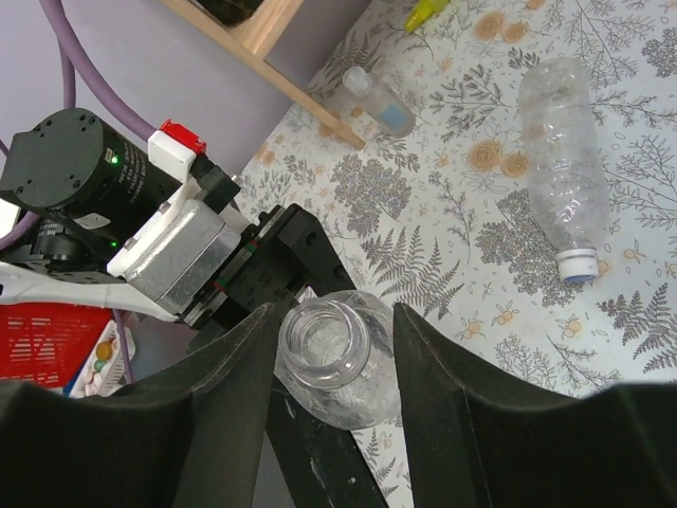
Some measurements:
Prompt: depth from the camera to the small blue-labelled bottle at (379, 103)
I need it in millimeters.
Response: 509 millimeters.

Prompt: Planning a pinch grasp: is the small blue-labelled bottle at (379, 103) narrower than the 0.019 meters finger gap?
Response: No.

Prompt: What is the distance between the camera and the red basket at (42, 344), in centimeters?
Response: 91.1 centimeters.

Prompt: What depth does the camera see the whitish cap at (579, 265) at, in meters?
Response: 0.349 meters.

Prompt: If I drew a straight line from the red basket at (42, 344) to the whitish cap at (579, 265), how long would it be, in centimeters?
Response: 104.3 centimeters.

